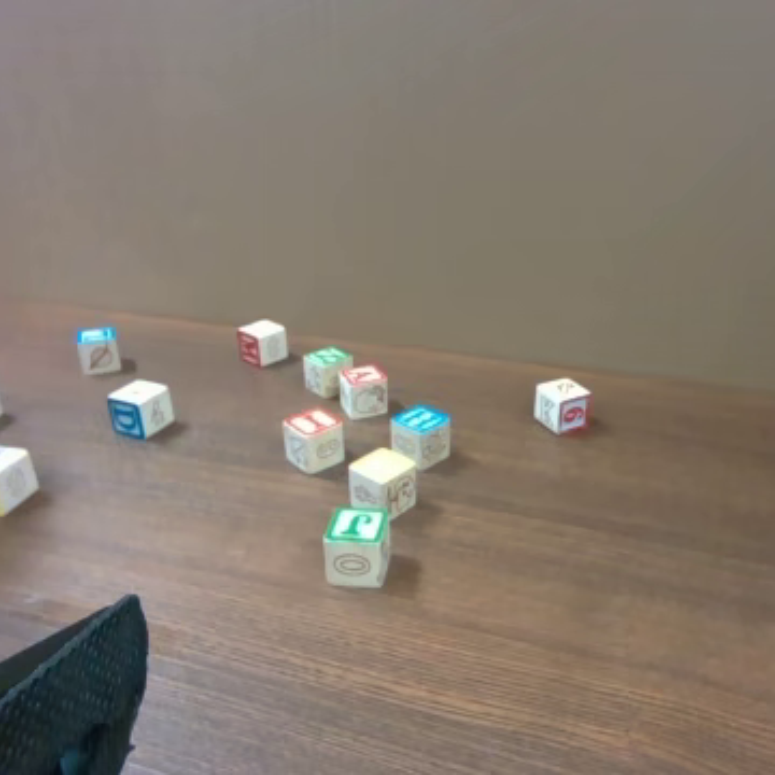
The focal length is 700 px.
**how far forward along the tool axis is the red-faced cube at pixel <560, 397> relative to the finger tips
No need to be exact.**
40 cm

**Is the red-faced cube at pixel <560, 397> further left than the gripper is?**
nope

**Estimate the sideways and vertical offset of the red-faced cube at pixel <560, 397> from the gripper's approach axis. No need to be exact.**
5 cm to the right, 15 cm down

